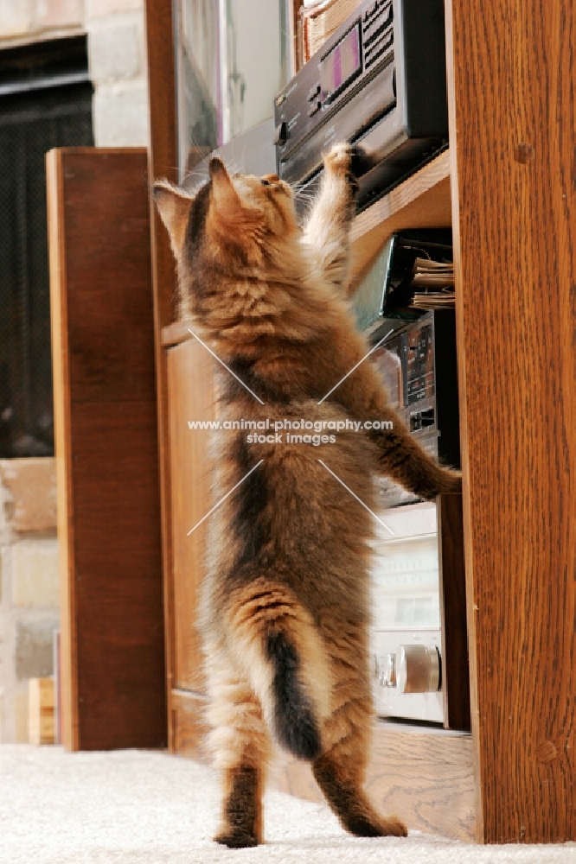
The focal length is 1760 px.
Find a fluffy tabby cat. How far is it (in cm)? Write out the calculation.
Position in the image: (289, 492)
Edge pixels: (273, 175), (346, 829)
Span in pixels = sqrt((346 - 273)^2 + (829 - 175)^2) = 658 px
Actual span ≈ 37.3 cm
Distance = focal length * actual span / span in pixels = 1760 * 37.3 / 658 = 99.8 cm
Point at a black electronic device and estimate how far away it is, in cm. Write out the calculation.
Position in the image: (423, 387)
Edge pixels: (414, 499), (421, 316)
Span in pixels = sqrt((421 - 414)^2 + (499 - 316)^2) = 183 px
Actual span ≈ 11.5 cm
Distance = focal length * actual span / span in pixels = 1760 * 11.5 / 183 = 110.6 cm
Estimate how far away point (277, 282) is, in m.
1.038
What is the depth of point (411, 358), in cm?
113.2
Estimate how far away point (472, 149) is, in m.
1.003
